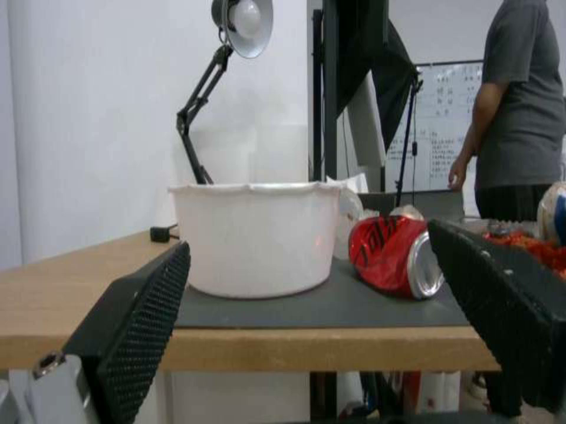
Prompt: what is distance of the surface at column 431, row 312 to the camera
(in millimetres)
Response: 250 mm

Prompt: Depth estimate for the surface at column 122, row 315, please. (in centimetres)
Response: 7.4 cm

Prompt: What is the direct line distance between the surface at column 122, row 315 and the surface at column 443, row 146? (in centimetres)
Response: 296.8 cm

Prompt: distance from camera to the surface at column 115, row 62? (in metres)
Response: 0.867 m

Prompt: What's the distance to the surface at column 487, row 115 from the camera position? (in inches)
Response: 45.0 in

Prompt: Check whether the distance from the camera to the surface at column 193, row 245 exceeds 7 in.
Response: yes

